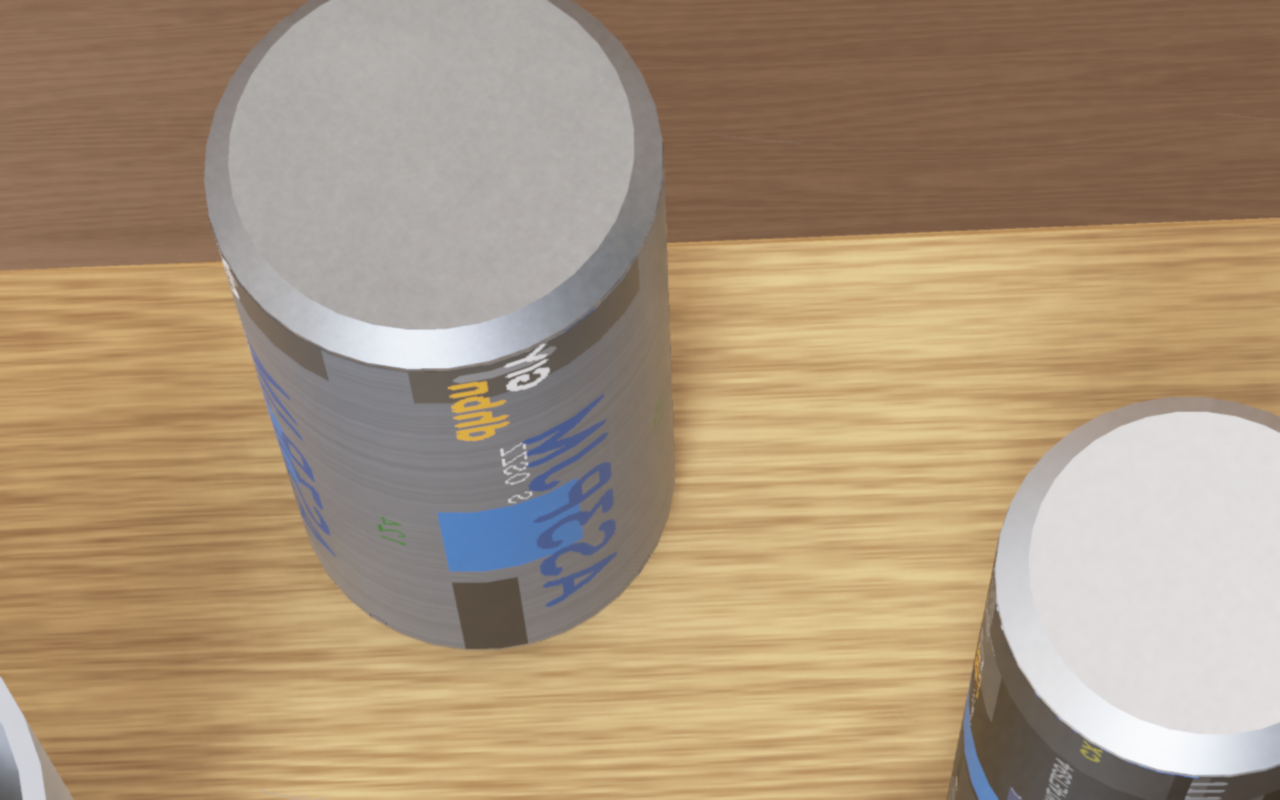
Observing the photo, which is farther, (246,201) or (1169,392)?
(1169,392)

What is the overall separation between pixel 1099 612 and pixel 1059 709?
1.4 centimetres

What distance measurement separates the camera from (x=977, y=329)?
23.22 inches

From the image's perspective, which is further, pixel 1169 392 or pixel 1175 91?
pixel 1175 91

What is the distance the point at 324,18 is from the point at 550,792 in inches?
5.82

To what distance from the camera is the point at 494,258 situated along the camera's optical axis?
1.513 feet

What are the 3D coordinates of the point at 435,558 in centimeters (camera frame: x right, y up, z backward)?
(-3.3, -2.5, -52.5)

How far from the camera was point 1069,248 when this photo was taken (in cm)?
59.6

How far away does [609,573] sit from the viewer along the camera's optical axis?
1.814 feet

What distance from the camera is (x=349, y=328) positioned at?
0.46m

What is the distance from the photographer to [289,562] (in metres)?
0.57

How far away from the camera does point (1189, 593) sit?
42.5 centimetres

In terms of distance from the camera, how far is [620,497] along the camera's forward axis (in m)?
0.53

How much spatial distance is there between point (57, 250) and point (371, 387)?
0.89 meters

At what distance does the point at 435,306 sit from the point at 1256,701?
125mm

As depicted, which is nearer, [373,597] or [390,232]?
[390,232]

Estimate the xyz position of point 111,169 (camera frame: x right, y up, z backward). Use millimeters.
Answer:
(-215, 94, -1343)

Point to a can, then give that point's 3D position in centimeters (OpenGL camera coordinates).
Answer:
(456, 304), at (-2.6, 1.3, -45.8)
